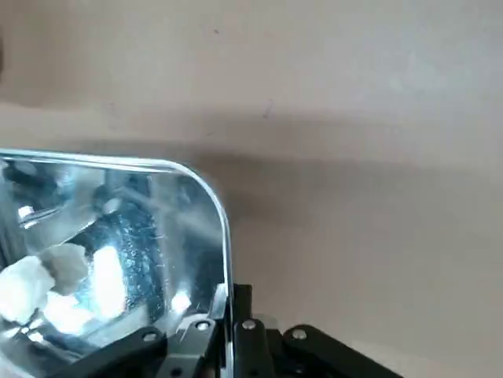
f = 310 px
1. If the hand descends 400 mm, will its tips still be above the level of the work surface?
No
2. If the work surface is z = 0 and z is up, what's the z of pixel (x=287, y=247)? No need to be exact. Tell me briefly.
It's 0 mm up.
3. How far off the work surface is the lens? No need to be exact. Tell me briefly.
It's 326 mm up.
